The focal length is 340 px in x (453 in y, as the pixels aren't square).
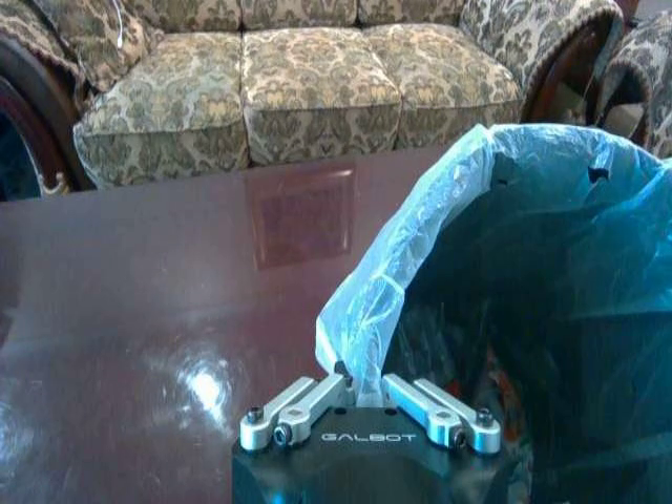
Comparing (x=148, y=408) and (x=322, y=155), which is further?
(x=322, y=155)

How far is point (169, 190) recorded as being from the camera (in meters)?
0.772

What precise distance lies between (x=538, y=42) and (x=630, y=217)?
1309 millimetres

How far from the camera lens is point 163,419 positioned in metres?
0.465

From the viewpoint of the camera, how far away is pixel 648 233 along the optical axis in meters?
0.241

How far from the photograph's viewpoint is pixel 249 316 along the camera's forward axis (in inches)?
22.57

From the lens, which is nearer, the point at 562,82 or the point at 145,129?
the point at 145,129

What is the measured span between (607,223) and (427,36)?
1457mm

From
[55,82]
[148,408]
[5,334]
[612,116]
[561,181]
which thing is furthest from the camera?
[612,116]

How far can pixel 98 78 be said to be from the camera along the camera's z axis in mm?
1106

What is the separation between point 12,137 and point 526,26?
187.2cm

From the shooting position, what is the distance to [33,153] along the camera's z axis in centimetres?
107.8

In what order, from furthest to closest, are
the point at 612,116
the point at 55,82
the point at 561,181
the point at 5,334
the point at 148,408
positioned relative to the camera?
the point at 612,116 → the point at 55,82 → the point at 5,334 → the point at 148,408 → the point at 561,181

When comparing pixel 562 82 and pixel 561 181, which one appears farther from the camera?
pixel 562 82

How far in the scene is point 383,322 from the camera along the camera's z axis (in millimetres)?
183

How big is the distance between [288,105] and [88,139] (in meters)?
0.625

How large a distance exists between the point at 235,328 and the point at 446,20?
1.615m

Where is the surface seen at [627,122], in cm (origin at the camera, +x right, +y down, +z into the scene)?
(109.6, -37.6, 129.1)

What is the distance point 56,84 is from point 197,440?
3.449 ft

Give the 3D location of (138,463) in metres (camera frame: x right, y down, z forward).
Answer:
(-0.256, 0.199, 0.429)

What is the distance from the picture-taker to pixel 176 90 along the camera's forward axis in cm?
113.2

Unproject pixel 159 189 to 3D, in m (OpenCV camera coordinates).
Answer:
(-0.411, -0.110, 0.775)

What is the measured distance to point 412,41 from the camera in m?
1.484
